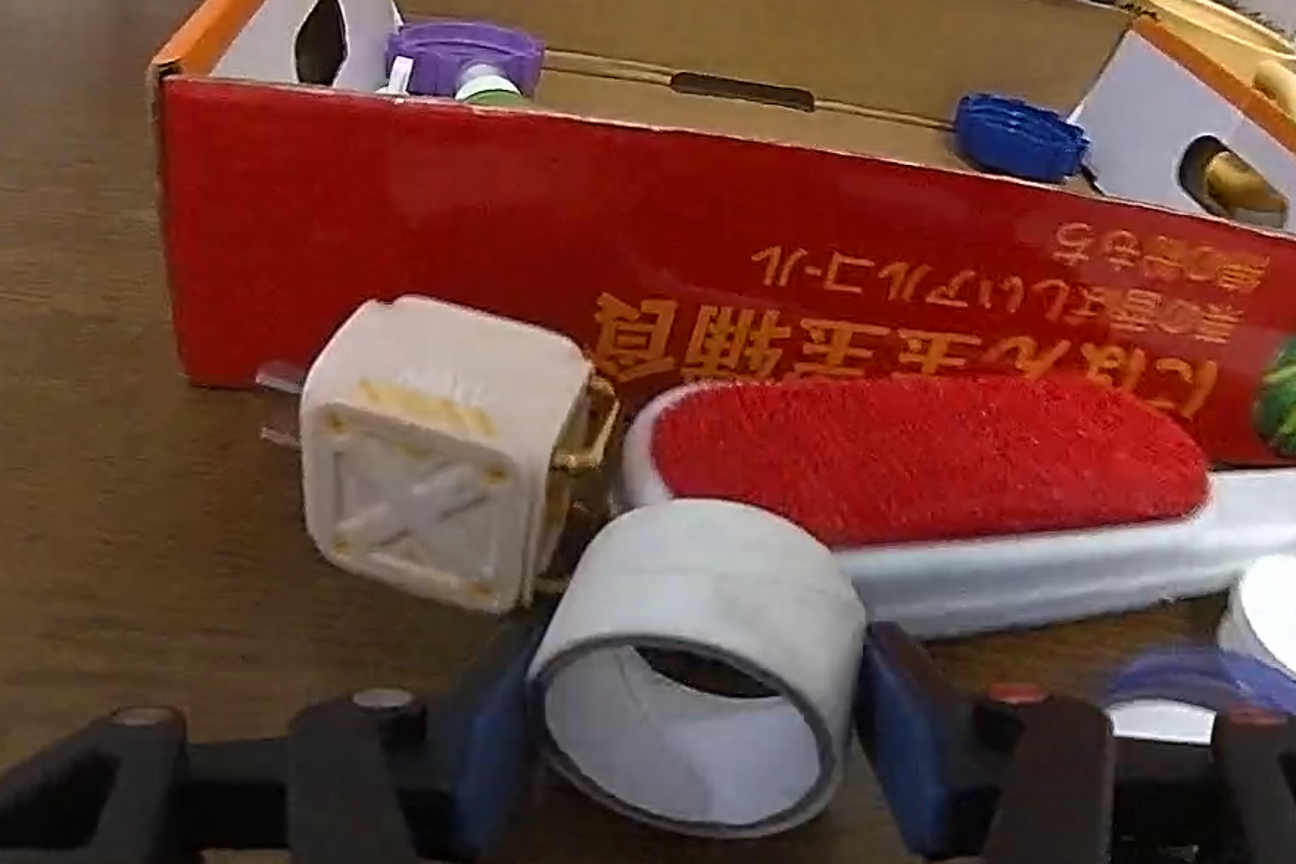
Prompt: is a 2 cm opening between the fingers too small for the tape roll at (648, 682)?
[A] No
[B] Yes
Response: [B] Yes

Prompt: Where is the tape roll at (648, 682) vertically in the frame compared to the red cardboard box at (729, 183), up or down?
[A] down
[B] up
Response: [A] down

